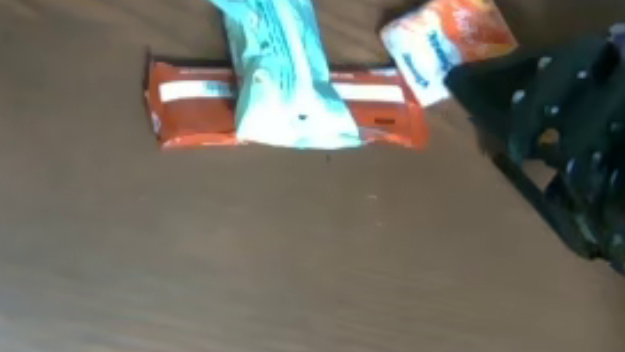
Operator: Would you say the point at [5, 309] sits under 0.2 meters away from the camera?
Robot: No.
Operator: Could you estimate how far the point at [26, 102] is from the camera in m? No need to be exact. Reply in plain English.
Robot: The distance from the camera to the point at [26, 102] is 0.38 meters.
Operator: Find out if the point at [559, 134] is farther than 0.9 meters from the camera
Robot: No.
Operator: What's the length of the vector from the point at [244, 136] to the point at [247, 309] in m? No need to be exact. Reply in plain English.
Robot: The point at [247, 309] lies at a distance from the point at [244, 136] of about 0.11 meters.
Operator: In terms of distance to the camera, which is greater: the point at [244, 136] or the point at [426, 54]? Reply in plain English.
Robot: Depth comparison of the point at [244, 136] and the point at [426, 54]: the farther is the point at [426, 54].
